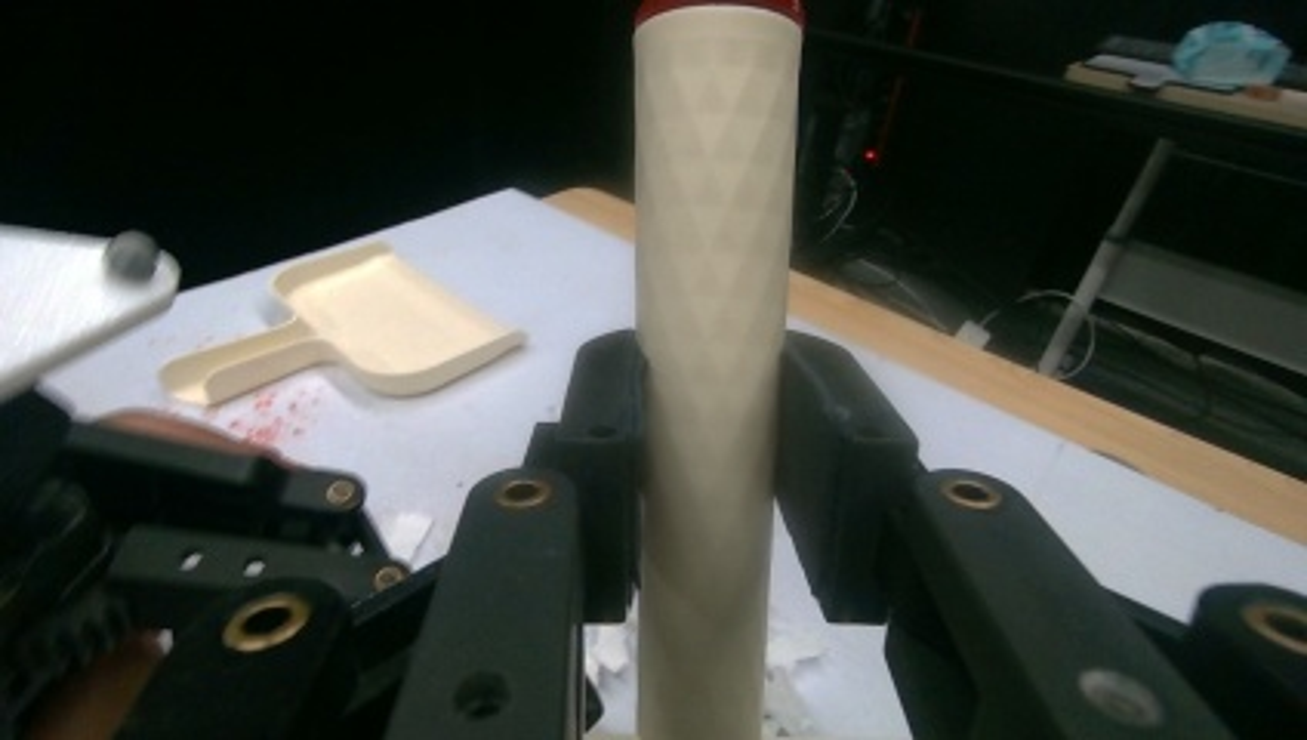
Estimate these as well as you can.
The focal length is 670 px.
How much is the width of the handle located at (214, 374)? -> 1.1 inches
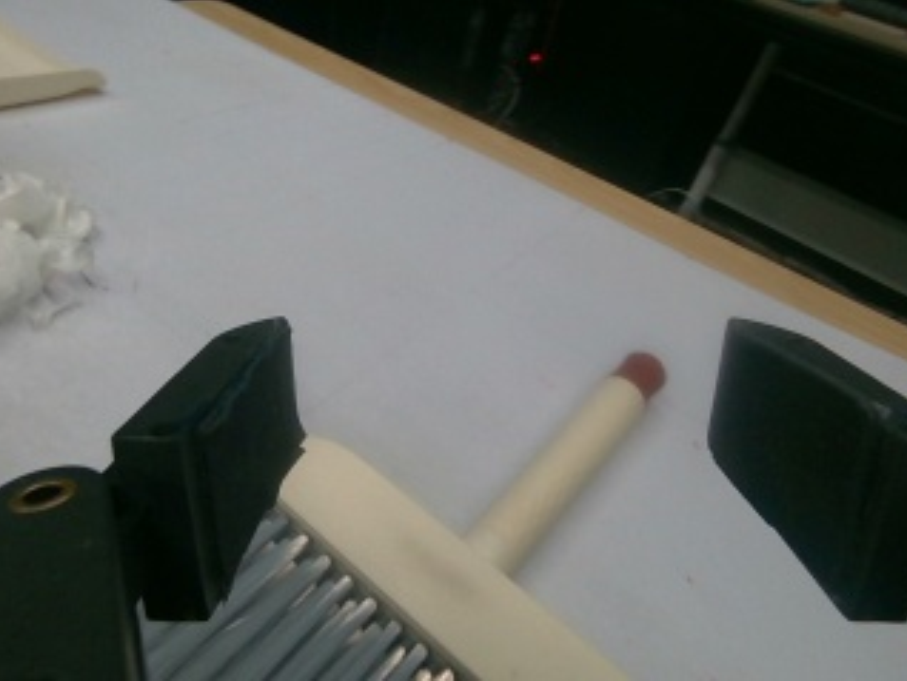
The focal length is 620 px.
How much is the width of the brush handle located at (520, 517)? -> 0.8 inches
